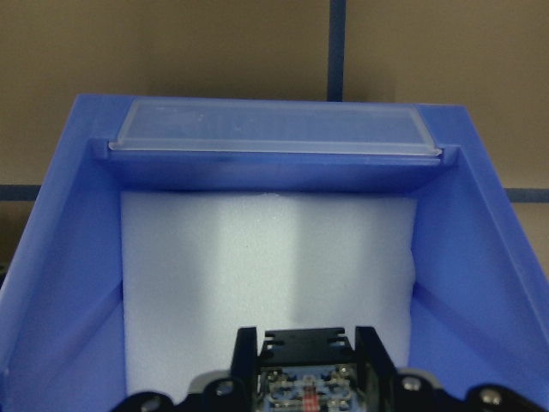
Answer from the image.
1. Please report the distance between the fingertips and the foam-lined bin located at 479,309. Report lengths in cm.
approx. 8.2 centimetres
